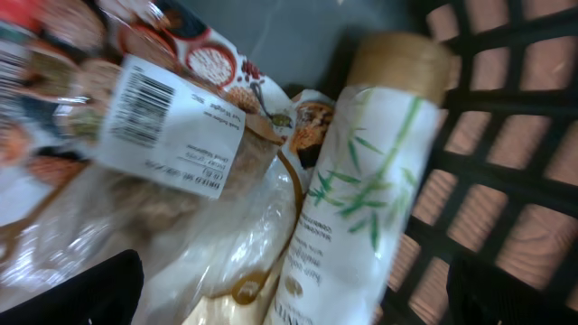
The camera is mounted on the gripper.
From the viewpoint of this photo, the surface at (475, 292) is 7.5 cm away.
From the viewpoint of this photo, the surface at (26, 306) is 6.2 cm away.
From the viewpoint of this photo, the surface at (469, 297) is 7.8 cm away.
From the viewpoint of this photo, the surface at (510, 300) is 6.4 cm away.
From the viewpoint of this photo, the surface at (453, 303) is 8.5 cm away.
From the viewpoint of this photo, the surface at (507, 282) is 6.9 cm away.
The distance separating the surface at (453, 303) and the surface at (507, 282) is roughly 2.1 cm.
